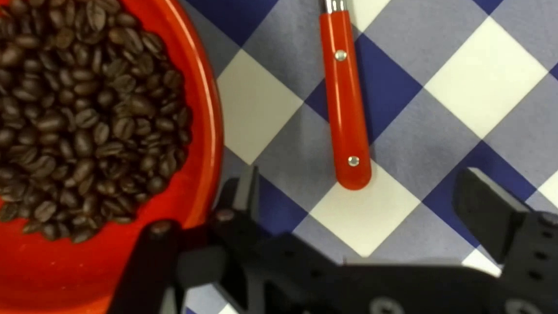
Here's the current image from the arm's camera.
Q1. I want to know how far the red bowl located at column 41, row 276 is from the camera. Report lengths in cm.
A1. Roughly 16.4 centimetres.

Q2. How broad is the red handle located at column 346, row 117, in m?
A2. 0.016 metres wide.

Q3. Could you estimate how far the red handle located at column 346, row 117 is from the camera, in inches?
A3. Estimated at 6.6 inches.

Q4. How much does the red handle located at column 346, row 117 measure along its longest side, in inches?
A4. I'd guess 3.3 inches.

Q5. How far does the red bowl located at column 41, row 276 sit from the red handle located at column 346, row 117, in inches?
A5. About 6.2 inches.

